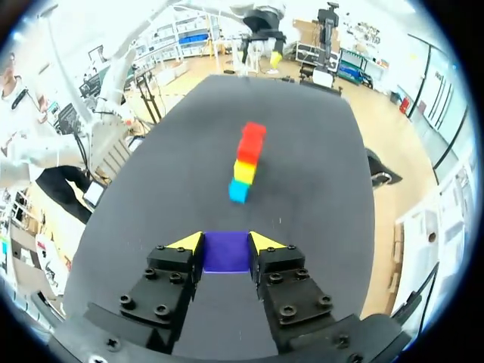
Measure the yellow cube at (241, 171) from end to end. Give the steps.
Actual size ≈ 3.3 cm
Edge pixels: (234, 169), (254, 175)
Apparent size = √((254 - 234)² + (175 - 169)²) = 21 px
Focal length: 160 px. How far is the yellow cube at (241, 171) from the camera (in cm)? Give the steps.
Depth = focal length × actual size / apparent size = 160 × 3.3 / 21 = 25.1 cm
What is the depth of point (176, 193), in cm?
33.1
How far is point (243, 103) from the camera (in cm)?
50.2
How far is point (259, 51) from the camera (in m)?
2.76
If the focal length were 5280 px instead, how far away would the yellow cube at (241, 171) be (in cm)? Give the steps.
Depth = focal length × actual size / apparent size = 5280 × 3.3 / 21 = 829.7 cm
